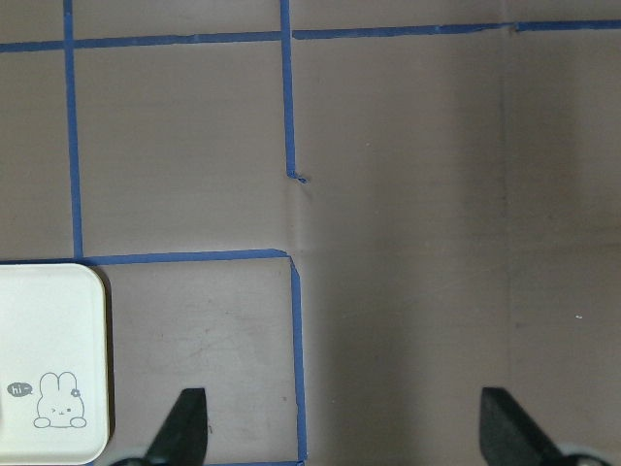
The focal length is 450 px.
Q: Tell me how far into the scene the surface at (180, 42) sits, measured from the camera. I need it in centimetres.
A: 49.7 centimetres.
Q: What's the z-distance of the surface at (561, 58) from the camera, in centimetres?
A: 49.8 centimetres.
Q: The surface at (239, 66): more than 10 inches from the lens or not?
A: Yes.
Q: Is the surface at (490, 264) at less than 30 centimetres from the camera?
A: No.
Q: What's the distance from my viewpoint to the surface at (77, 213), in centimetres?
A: 50.1 centimetres.
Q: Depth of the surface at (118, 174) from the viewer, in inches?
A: 19.7 inches.
